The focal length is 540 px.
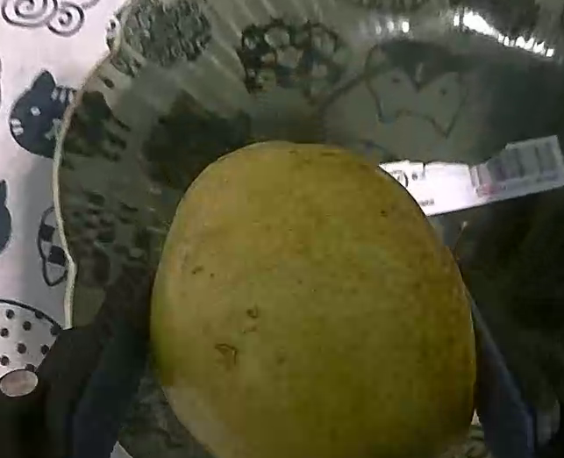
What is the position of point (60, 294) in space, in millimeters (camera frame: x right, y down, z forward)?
(-76, 25, 175)

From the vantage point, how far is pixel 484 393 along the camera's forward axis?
3.59 inches

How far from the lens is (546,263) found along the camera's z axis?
181 millimetres

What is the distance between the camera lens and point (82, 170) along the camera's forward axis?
0.143m

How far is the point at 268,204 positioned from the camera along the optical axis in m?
0.094

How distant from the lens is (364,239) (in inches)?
3.56

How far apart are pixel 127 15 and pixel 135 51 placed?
0.015 m

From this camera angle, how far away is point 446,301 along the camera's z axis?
9.2 centimetres

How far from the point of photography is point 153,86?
0.583 feet

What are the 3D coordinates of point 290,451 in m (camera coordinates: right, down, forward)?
(0.001, 0.037, 0.084)

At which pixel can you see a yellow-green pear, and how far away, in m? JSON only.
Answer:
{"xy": [313, 321], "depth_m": 0.084}

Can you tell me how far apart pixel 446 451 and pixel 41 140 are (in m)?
0.168

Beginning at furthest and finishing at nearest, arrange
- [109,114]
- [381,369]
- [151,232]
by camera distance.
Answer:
1. [151,232]
2. [109,114]
3. [381,369]

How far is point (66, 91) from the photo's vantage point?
18.8 centimetres

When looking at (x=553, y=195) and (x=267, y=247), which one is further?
(x=553, y=195)

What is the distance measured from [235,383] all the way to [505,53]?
174 mm

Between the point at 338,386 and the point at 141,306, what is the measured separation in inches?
1.64
